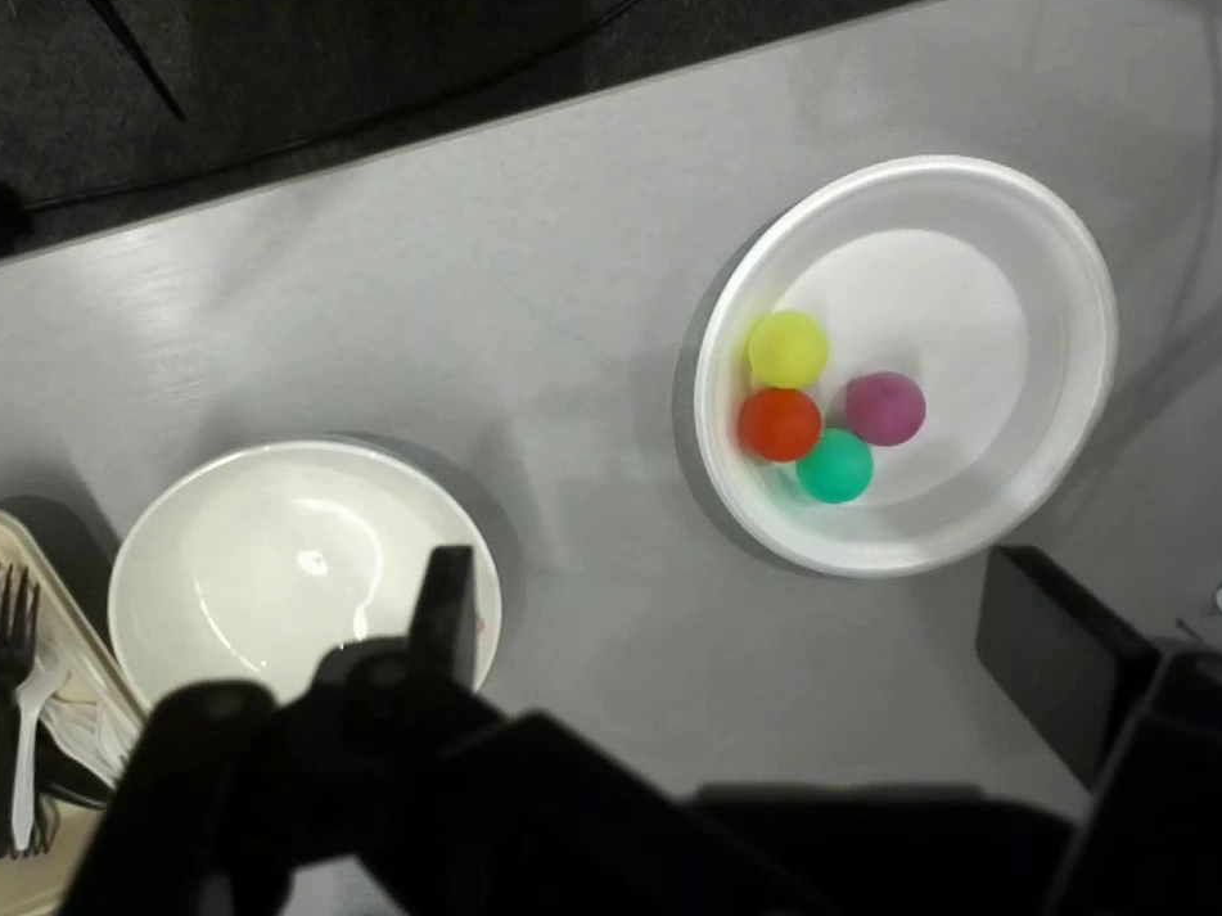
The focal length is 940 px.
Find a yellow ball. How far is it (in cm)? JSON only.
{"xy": [789, 348], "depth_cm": 46.2}
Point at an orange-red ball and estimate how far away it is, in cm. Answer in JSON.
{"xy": [781, 425], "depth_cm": 46.4}
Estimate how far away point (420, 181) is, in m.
0.443
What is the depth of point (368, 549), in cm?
49.3
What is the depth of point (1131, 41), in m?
0.462
